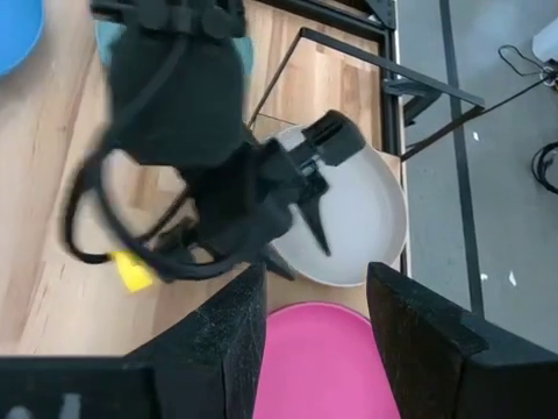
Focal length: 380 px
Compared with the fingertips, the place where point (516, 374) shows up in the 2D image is lower.
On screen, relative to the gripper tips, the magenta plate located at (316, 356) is lower.
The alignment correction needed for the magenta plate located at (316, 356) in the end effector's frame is 16 mm right and 193 mm down.
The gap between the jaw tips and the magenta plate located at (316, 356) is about 266 mm.
